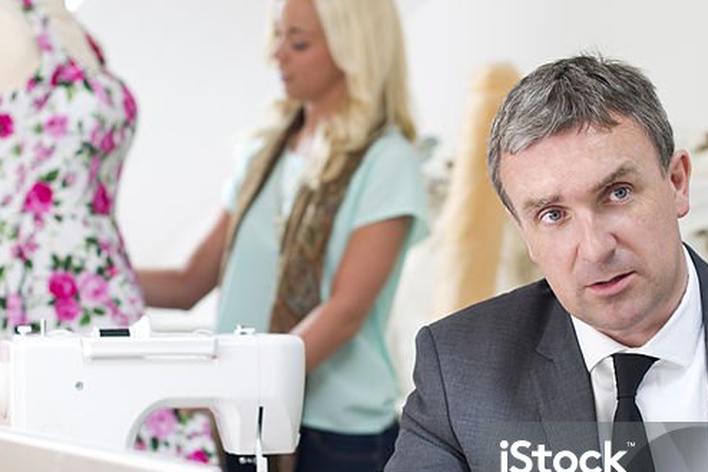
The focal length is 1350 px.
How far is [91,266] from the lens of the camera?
259 centimetres

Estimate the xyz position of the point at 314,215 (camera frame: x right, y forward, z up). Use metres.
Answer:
(-0.08, 2.72, 0.04)

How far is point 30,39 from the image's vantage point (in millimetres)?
2582

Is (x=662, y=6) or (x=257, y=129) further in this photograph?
(x=662, y=6)

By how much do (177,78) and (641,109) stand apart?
297 centimetres

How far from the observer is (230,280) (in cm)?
288

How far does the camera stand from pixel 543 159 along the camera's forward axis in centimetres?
156

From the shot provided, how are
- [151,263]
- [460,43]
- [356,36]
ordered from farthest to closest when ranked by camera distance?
1. [151,263]
2. [460,43]
3. [356,36]

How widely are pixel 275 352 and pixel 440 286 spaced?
1848 millimetres

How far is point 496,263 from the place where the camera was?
3.52m

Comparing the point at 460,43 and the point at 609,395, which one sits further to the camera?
the point at 460,43

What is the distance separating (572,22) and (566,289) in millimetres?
2421

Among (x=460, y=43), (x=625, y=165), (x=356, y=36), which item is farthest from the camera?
(x=460, y=43)

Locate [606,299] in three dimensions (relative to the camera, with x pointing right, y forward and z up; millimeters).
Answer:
(292, 1561, -73)

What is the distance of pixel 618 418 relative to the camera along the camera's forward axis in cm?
154

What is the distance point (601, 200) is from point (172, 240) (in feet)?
12.0

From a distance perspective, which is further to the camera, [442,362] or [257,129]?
[257,129]

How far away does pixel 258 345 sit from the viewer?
1.73 m

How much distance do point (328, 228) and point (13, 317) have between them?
645mm

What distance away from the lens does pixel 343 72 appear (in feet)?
9.31

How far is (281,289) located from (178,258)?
2.46 m

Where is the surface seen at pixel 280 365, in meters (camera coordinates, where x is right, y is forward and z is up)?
(-0.10, 1.73, -0.17)

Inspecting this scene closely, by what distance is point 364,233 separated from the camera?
2.69m
